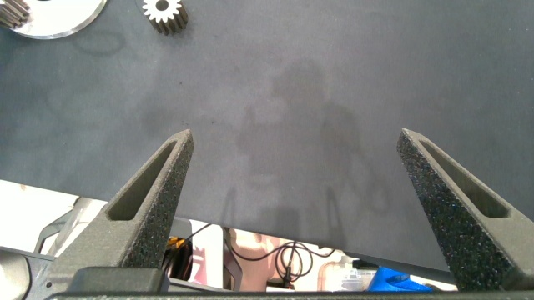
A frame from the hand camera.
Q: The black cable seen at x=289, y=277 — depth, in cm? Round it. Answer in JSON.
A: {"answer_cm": 99}
